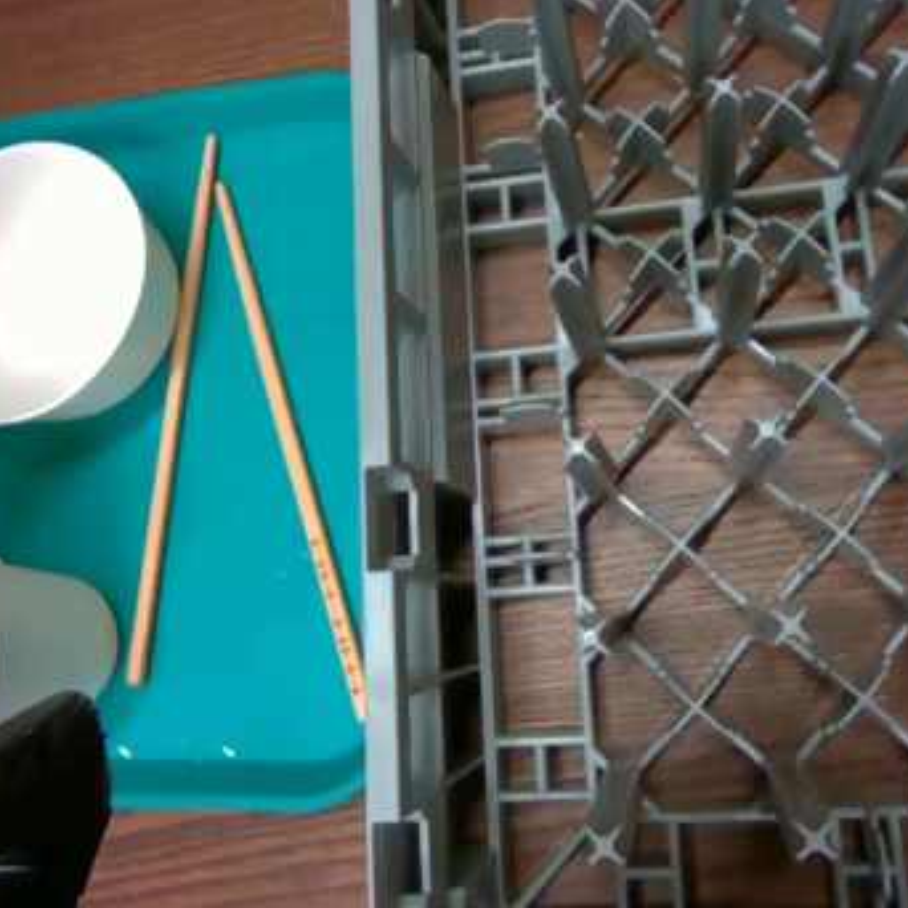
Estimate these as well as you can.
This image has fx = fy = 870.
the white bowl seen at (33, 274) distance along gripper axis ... 29 cm
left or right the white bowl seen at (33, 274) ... left
